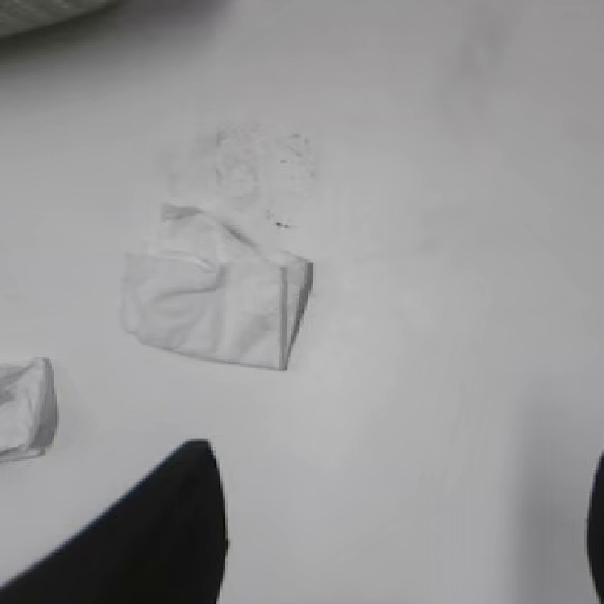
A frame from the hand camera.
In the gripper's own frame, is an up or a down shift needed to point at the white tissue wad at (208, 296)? down
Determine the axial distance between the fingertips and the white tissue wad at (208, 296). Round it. 17 centimeters
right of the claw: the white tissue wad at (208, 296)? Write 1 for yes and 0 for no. 0
